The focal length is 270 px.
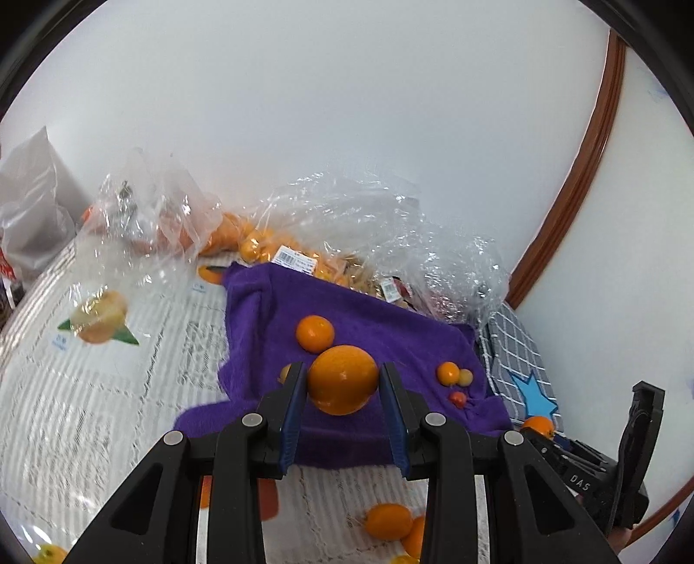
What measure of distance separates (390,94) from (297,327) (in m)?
0.402

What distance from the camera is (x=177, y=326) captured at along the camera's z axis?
21.9cm

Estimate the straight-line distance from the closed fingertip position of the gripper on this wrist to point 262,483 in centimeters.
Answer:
11.2

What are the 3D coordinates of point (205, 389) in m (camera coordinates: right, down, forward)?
(-0.112, 0.072, 0.189)

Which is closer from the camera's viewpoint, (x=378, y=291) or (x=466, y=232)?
(x=378, y=291)

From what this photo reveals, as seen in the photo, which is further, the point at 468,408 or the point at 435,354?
the point at 435,354

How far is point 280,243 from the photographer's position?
0.371m

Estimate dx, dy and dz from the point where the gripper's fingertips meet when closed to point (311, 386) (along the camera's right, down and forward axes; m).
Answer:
(-0.014, 0.003, -0.017)

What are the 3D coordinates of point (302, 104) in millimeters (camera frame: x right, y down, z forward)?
(-63, -306, 329)

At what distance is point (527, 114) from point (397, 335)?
0.599 metres

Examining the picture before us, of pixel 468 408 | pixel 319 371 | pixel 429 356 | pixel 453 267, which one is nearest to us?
pixel 319 371

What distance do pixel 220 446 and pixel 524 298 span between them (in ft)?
2.780

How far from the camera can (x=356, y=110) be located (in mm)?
354

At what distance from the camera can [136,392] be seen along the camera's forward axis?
150 mm

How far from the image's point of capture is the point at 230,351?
0.219 meters

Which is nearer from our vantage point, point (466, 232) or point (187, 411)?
point (187, 411)

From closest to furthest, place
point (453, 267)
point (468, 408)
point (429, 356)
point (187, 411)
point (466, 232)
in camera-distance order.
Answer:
point (187, 411) < point (468, 408) < point (429, 356) < point (453, 267) < point (466, 232)

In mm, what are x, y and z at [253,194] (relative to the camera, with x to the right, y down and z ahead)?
(-145, -174, 392)

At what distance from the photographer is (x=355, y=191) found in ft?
1.309

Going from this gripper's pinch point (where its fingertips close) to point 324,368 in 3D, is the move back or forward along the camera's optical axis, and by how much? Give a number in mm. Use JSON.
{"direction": "back", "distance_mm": 18}

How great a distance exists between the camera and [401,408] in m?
0.084

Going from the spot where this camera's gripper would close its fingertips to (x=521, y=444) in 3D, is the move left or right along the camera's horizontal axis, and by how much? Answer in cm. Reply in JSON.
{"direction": "right", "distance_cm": 5.5}

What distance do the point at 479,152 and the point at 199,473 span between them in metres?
0.624

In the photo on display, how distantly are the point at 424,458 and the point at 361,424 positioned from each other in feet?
0.579

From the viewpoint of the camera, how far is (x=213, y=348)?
8.84 inches

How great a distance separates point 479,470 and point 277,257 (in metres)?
0.344

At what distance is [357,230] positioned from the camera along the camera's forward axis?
0.430 meters
